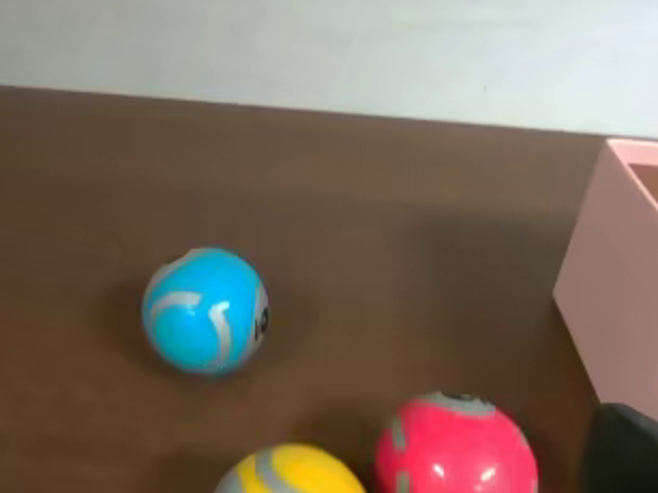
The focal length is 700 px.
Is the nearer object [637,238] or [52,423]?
[52,423]

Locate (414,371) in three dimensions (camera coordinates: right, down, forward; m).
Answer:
(0.042, 0.063, 0.366)

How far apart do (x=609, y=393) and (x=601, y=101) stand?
35.5 centimetres

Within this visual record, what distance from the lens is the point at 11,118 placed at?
565 millimetres

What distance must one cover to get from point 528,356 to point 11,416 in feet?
0.857

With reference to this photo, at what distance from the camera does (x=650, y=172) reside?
1.254ft

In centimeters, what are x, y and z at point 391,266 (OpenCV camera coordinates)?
(3.7, 1.2, 44.0)

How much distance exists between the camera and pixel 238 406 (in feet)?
1.089

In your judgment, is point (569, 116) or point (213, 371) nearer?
point (213, 371)

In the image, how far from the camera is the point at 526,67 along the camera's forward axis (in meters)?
0.612

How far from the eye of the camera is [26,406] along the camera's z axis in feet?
1.038

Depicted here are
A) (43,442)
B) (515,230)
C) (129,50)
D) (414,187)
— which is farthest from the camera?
(129,50)

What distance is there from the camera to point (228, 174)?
517 millimetres

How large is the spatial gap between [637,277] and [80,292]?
0.940ft

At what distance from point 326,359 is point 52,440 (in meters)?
0.139

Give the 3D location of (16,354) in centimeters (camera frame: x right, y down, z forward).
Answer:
(-15.9, 5.5, 34.2)

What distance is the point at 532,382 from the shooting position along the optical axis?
370 millimetres

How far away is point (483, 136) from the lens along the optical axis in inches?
24.37

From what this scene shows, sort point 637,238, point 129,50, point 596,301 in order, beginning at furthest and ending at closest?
point 129,50
point 596,301
point 637,238

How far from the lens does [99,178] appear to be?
496 millimetres

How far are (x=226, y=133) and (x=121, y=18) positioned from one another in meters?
0.144

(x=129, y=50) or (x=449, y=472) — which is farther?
(x=129, y=50)

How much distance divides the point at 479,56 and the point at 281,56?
6.72 inches
